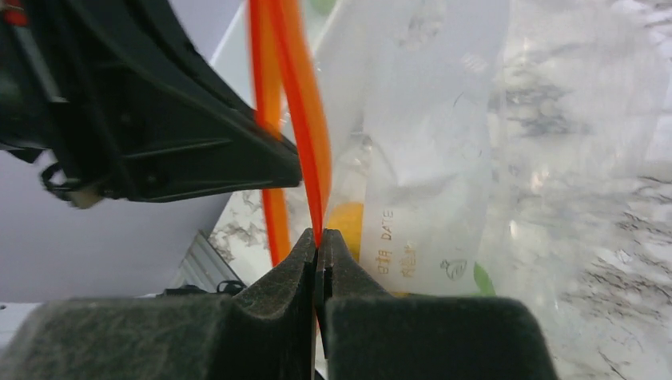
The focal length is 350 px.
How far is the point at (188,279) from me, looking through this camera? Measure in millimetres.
709

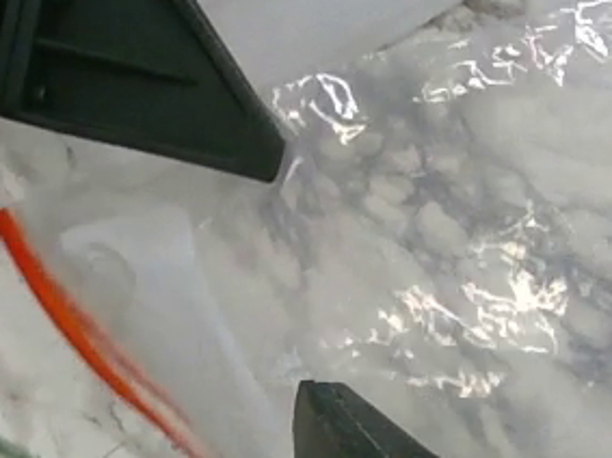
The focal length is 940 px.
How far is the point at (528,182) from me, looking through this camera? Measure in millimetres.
558

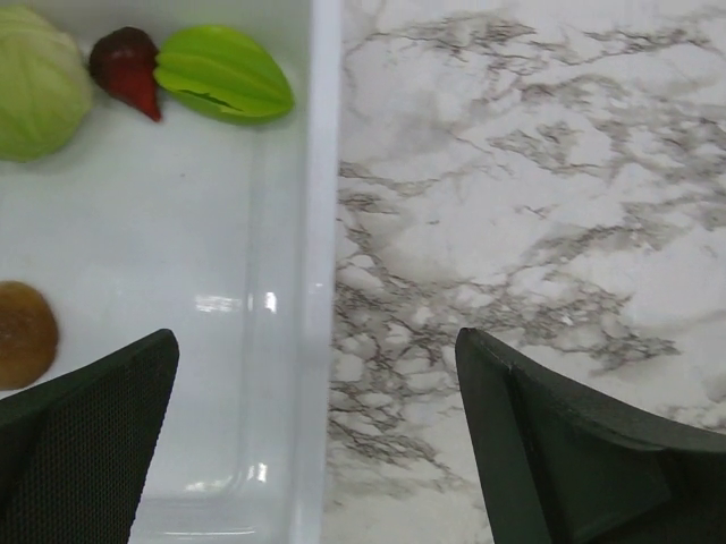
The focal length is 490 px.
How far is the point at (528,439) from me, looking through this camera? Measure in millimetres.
97

